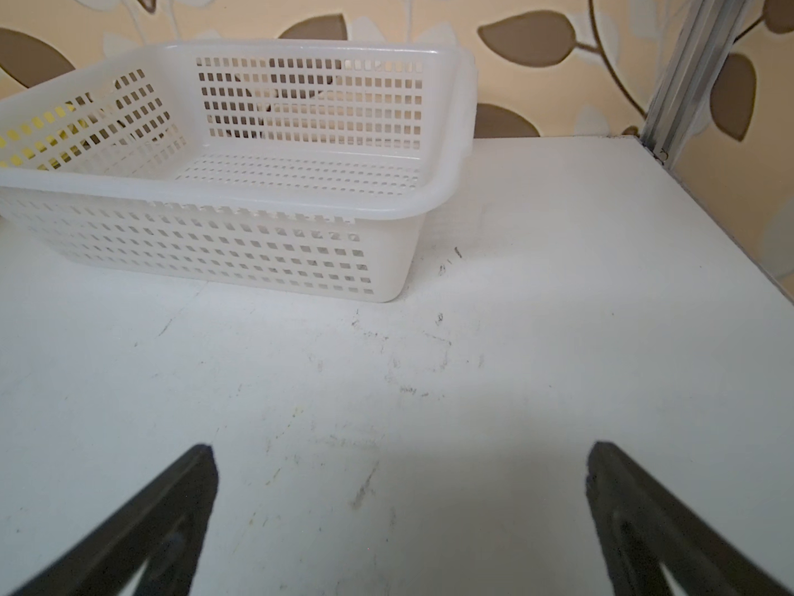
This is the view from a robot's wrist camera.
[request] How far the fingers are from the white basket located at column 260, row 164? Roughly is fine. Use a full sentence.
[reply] From the end effector fingertips to the white basket it is 393 mm.
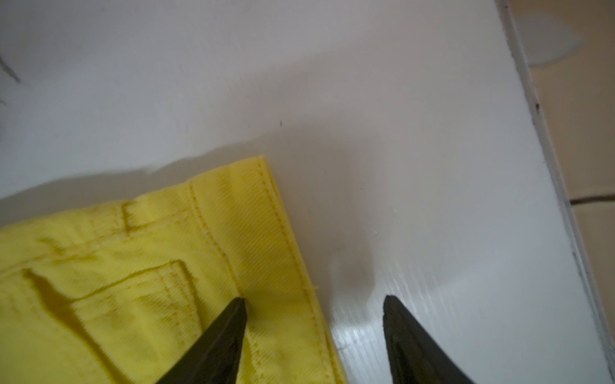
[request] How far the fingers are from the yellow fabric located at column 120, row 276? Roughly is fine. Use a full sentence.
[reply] From the end effector fingertips to the yellow fabric it is 84 mm.
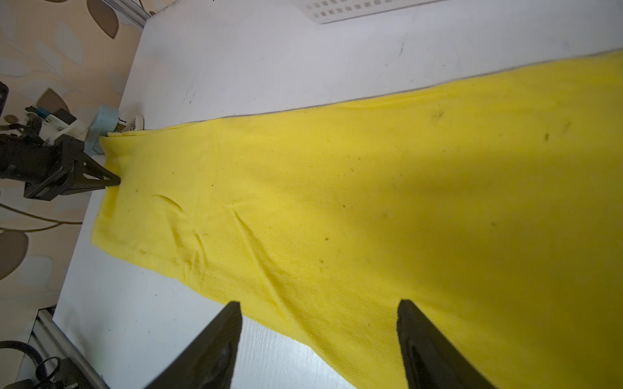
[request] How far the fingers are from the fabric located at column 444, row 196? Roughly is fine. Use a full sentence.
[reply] From the end effector fingertips to the fabric it is 129 mm.
